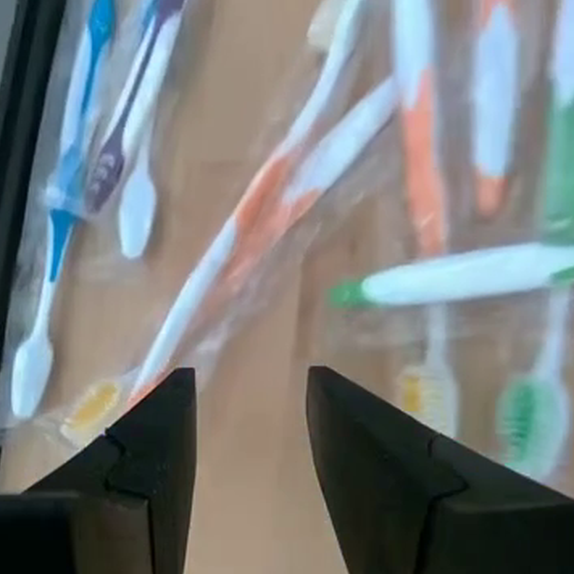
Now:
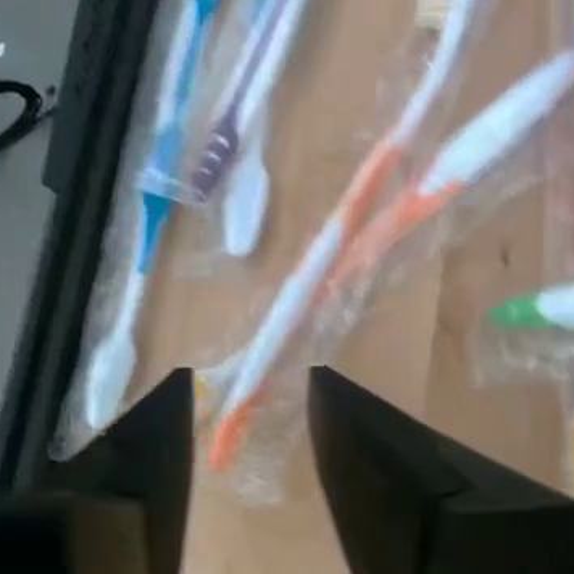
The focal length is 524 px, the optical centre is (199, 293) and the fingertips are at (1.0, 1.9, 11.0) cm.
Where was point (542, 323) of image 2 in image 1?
[370, 302]
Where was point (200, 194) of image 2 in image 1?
[92, 208]
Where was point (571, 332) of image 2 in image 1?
[395, 308]
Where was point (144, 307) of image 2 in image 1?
[57, 310]
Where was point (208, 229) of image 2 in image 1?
[106, 237]
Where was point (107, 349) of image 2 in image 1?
[26, 349]
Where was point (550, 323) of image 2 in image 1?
[377, 301]
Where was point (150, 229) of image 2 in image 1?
[57, 239]
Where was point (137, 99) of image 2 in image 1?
[46, 117]
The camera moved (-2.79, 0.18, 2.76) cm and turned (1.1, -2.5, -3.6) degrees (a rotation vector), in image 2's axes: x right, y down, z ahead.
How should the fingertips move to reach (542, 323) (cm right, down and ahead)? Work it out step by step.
Same point in image 1: (370, 302)
Lens distortion: small
Corrected for the turn = (370, 302) rotated by (-1.1, 2.5, 3.6) degrees = (395, 324)
Parallax in x = 395 - 542 = -147 px
Pixels from centre = 395 - 199 = 196 px
Depth = (focal length × move right - pixels from centre × move ahead) / parallax = (524 × (-2.79) - 196 × 2.76) / (-147) = (-1461.96 - 540.96) / (-147) = -2002.92 / (-147) = 13.6 cm
Right of the camera = (x - centre x) × depth / focal length = (542 - 199) × 13.6 / 524 = 8.9 cm
Down from the camera = (y - centre y) × depth / focal length = (323 - 293) × 13.6 / 524 = 0.8 cm
From the fingertips = (right, down, depth) - fingertips = (8.9, 0.8, 13.6) - (1.0, 1.9, 11.0) = (7.9, -1.1, 2.6) cm
Is that point where the fingertips would close? no
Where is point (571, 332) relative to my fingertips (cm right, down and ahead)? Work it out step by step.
Same point in image 1: (395, 308)
Lens distortion: small
Corrected for the turn = (395, 308) rotated by (-1.1, 2.5, 3.6) degrees = (420, 332)
Parallax in x = 420 - 571 = -151 px
Pixels from centre = 420 - 199 = 221 px
Depth = (focal length × move right - pixels from centre × move ahead) / parallax = (524 × (-2.79) - 221 × 2.76) / (-151) = (-1461.96 - 609.96) / (-151) = -2071.92 / (-151) = 13.7 cm
Right of the camera ≈ 9.9 cm
Down from the camera ≈ 1.0 cm
From the fingertips = (right, down, depth) - fingertips = (9.9, 1.0, 13.7) - (1.0, 1.9, 11.0) = (8.9, -0.9, 2.7) cm
Is that point where the fingertips would close? no
